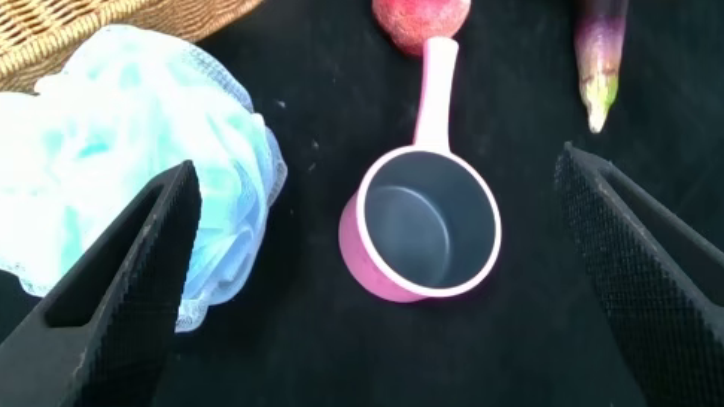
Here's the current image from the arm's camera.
Find the distance between point 242,361 and the camera.
About 26.7 cm
Quick one: depth of point 288,272?
About 29.0 cm
Point 690,276 or point 338,318: which one is farther away from the camera?
Point 338,318
Compute the depth of point 717,67 in camera coordinates.
About 48.1 cm
Find the depth of point 389,324.
About 30.1 cm
what is distance of point 614,114 to the camera
About 42.0 cm
